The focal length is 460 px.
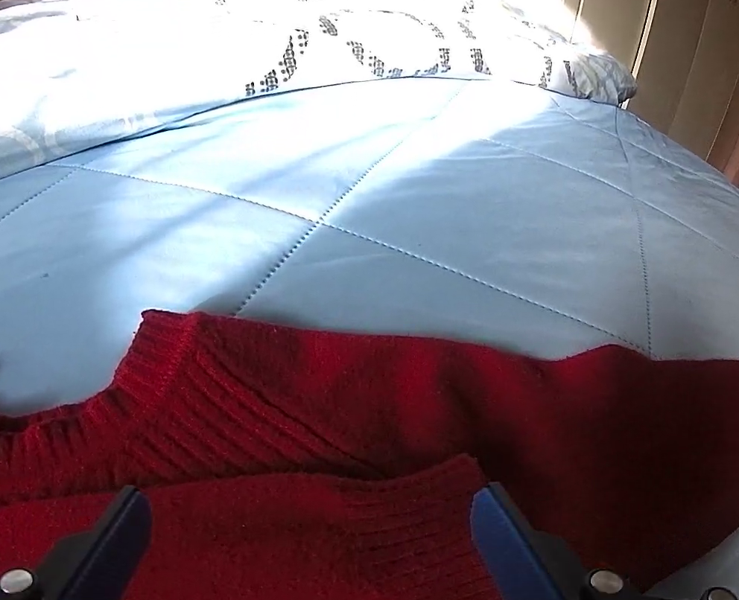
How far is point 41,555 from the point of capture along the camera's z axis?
0.119 meters

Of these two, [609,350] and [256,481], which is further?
[609,350]

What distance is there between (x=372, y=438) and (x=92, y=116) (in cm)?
40.0

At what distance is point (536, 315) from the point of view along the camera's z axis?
28.3cm

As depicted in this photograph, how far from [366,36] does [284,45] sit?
0.099 m

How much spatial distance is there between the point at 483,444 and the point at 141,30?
18.60 inches

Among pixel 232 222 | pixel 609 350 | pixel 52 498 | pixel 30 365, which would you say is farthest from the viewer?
pixel 232 222

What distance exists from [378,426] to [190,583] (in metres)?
0.106

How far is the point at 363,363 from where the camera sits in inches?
8.87

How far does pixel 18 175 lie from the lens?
1.121ft

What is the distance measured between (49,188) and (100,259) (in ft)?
0.465

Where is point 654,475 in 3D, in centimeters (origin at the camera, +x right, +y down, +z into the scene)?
(15.7, 8.6, 20.0)

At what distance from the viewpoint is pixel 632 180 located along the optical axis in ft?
1.574

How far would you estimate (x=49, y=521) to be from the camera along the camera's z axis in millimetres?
132

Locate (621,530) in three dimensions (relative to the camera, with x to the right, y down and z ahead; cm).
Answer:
(12.5, 10.3, 17.5)

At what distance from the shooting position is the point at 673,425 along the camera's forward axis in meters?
0.226

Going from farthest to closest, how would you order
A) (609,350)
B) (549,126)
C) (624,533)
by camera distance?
(549,126)
(609,350)
(624,533)

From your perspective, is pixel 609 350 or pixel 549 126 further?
pixel 549 126

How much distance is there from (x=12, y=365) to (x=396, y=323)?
0.719 feet

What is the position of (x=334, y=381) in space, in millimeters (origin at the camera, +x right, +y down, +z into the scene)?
(-16, 38, 214)

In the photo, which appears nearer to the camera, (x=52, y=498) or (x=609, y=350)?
(x=52, y=498)

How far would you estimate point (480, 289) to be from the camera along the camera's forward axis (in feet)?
0.952

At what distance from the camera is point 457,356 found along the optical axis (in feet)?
0.774
